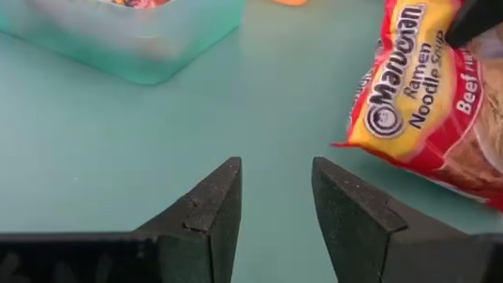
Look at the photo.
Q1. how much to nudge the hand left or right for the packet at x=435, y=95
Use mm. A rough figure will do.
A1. 98 mm right

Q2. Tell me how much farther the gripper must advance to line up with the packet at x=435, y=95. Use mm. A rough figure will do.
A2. Roughly 74 mm

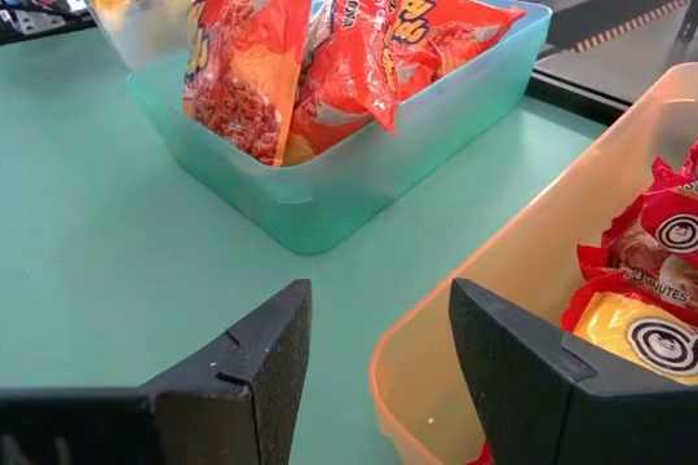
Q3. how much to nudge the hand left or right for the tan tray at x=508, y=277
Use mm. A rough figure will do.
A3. 55 mm right

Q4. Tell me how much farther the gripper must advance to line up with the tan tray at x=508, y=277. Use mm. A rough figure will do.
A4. Roughly 62 mm

